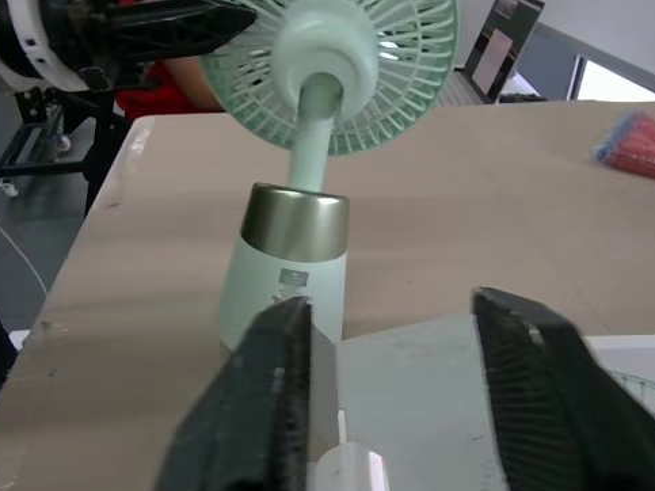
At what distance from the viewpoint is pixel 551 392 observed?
0.066 meters

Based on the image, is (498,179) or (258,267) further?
(498,179)

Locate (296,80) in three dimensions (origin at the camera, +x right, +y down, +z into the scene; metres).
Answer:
(-0.015, -0.082, 0.268)

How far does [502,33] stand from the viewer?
3.413 feet

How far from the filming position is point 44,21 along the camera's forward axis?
282mm

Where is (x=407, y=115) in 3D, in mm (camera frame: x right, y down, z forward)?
(45, -73, 300)

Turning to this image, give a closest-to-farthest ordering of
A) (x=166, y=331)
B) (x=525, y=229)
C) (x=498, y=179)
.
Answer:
(x=166, y=331) < (x=525, y=229) < (x=498, y=179)

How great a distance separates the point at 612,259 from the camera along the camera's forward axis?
415mm

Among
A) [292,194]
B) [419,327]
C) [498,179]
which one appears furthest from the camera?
[498,179]

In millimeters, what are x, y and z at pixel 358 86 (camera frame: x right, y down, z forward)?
(16, -79, 267)

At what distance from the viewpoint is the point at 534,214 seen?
1.551 feet

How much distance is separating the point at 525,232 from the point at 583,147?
221 mm

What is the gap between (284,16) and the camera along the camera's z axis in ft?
0.880

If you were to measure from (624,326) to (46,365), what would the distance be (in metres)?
0.373

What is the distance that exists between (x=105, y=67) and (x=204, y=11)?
6.6 centimetres

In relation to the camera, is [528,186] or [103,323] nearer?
[103,323]

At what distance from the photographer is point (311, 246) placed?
271mm

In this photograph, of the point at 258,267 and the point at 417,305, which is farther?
the point at 417,305

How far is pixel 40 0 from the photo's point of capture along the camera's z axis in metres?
0.280

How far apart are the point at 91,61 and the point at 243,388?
10.79 inches

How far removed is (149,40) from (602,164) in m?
0.479

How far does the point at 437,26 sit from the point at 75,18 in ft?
0.602

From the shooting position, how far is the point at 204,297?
0.381 meters
